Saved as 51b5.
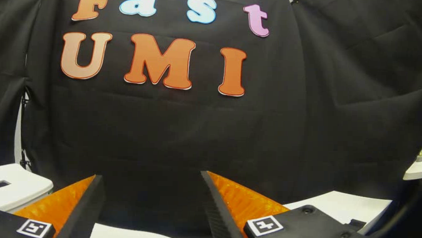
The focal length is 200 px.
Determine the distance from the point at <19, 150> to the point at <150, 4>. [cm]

162.6

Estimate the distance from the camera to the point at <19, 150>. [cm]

100.5

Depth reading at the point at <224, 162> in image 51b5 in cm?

130.5

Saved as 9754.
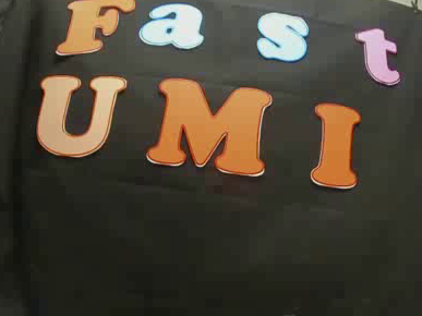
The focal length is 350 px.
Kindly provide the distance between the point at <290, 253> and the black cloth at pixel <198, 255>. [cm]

32.1

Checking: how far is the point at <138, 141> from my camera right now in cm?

123.6

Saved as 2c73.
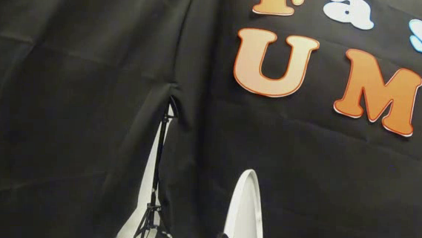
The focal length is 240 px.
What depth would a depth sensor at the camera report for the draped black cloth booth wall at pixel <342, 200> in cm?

89.1

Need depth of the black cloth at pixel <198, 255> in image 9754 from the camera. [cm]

117.6

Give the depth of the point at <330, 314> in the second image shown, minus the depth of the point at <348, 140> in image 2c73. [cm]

22.4

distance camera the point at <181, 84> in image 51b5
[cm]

117.7

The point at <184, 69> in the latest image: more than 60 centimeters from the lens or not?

yes

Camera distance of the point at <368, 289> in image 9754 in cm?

113.3

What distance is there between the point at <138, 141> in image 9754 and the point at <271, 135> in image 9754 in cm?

47.5

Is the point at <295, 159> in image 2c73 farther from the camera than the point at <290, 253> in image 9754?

no

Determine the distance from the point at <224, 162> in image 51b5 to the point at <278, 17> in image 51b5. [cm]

127.4

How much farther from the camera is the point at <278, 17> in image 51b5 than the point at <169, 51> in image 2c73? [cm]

20.7

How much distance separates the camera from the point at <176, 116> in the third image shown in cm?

124.3

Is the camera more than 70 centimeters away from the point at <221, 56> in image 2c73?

yes

